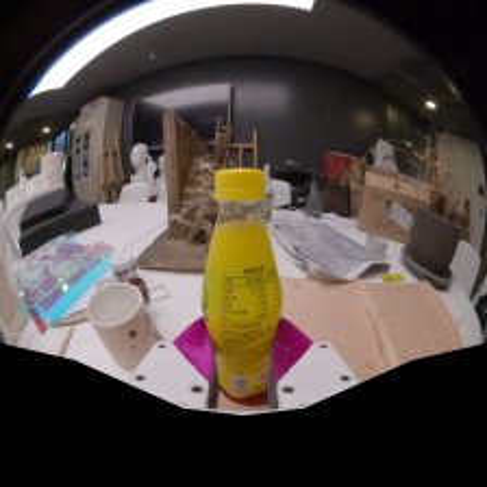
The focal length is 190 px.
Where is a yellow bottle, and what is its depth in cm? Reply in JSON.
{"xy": [242, 292], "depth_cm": 10.1}
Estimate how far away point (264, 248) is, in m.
0.106
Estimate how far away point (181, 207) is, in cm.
51.0
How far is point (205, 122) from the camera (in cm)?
201.2
